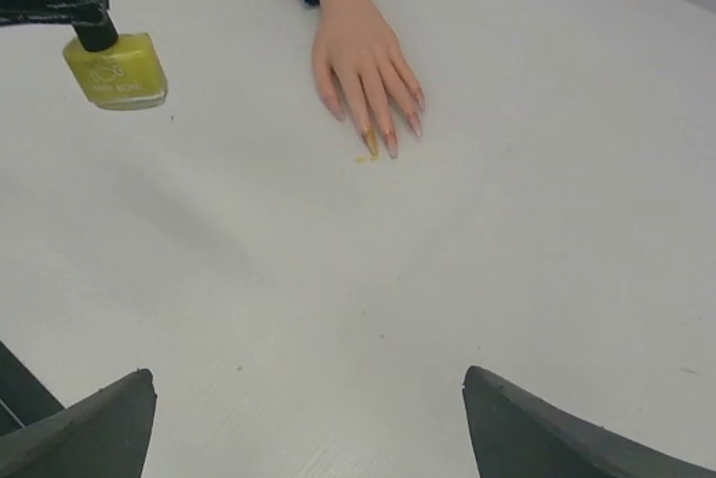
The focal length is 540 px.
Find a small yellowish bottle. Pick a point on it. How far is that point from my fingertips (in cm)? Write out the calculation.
Where the fingertips would meet: pixel (308, 379), depth ~ 14.9 cm
Small yellowish bottle: pixel (116, 68), depth ~ 24.3 cm
Ahead = object depth - fingertip depth = 24.3 - 14.9 = 9.4 cm
Right of the fingertips ~ -8.8 cm
Down from the fingertips ~ -13.0 cm
Distance = sqrt(ahead**2 + right**2 + down**2) = sqrt(9.4**2 + (-8.8)**2 + (-13.0)**2) = 18.3 cm
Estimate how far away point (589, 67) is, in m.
0.532
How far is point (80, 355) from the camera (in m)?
0.472
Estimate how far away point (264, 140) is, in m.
0.536
